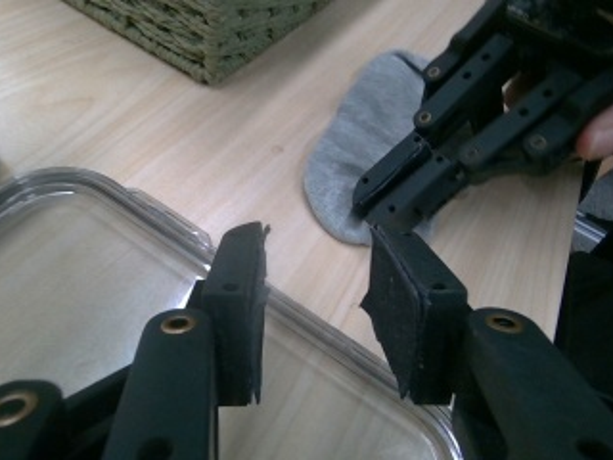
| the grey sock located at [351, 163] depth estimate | 209mm |
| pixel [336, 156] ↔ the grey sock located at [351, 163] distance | 9mm |
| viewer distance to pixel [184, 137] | 195mm |
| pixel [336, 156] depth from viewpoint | 211mm |
